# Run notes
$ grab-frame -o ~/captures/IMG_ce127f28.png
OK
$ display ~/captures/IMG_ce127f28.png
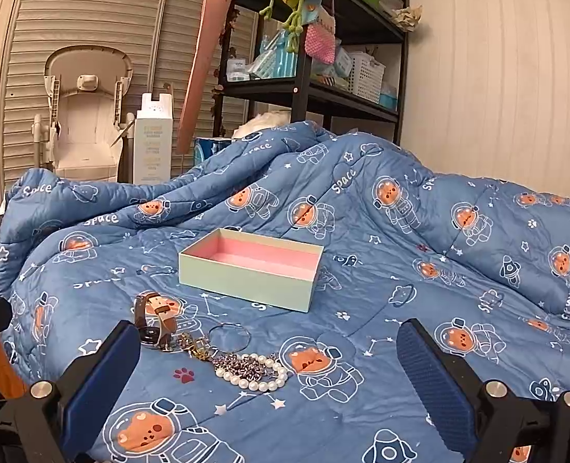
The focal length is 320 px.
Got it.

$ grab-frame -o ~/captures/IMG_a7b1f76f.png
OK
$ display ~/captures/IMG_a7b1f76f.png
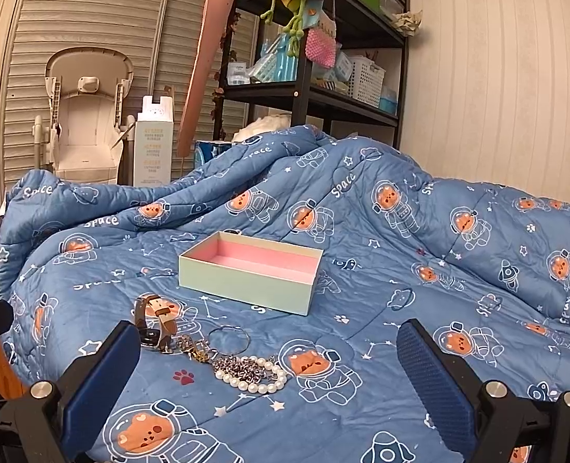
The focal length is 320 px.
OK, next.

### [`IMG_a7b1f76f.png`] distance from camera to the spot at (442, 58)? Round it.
Roughly 51 in.

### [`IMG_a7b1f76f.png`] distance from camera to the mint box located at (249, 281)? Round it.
Roughly 17 in.

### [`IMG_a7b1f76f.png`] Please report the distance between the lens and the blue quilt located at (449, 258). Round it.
Roughly 25 in.

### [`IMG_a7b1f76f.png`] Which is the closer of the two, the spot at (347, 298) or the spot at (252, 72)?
The spot at (347, 298).

